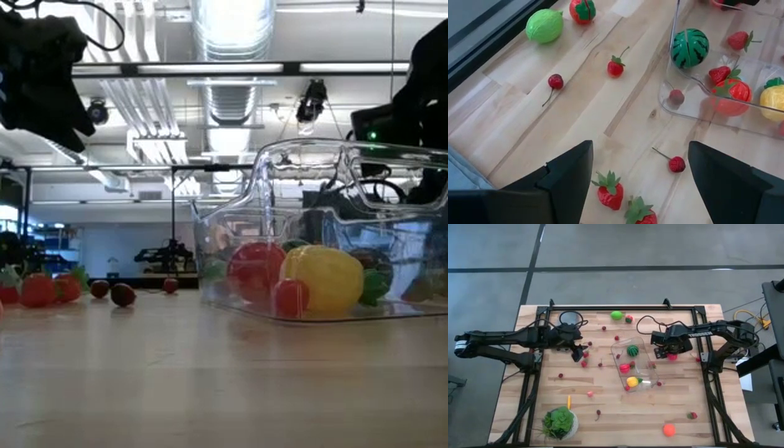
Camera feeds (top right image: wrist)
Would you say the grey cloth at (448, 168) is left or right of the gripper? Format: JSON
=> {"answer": "left"}
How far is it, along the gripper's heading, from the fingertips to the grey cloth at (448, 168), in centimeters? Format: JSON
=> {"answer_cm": 10.8}
